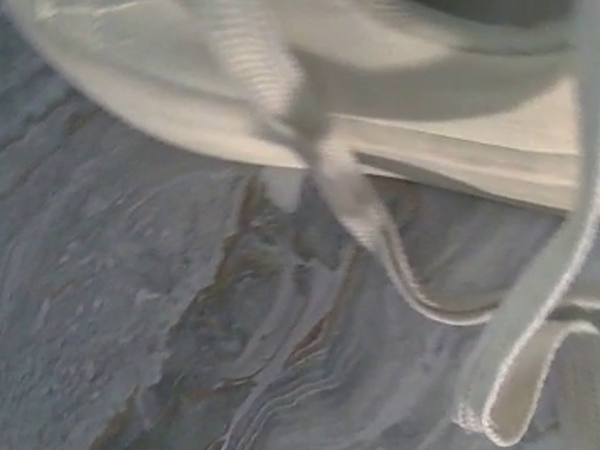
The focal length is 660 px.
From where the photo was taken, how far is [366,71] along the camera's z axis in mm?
138

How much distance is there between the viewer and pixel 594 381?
167 mm

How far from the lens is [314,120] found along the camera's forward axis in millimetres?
155

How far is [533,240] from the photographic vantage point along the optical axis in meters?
0.180

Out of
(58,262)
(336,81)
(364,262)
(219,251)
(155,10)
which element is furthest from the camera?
(58,262)

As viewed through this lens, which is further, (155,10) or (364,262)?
(364,262)

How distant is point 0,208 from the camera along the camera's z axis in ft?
0.860

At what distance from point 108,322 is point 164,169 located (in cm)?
5.6

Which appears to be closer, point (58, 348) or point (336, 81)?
point (336, 81)

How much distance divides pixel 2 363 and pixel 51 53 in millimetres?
114

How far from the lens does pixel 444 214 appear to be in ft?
0.629

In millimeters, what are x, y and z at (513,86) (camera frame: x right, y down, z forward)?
(40, -26, 124)

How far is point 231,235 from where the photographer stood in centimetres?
21.9

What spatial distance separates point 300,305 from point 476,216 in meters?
0.060

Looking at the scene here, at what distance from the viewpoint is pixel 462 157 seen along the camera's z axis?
0.155 m

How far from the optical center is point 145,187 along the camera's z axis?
23.6cm

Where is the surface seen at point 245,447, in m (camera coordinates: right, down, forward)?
(-0.017, 0.069, 0.204)

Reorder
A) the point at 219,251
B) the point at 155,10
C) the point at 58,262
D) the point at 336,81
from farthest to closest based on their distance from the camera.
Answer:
the point at 58,262, the point at 219,251, the point at 155,10, the point at 336,81

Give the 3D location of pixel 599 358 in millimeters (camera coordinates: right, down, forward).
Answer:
(79, 35, 168)

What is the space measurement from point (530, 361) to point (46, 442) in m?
0.169

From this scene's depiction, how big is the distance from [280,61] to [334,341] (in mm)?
91

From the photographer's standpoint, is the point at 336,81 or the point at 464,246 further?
the point at 464,246
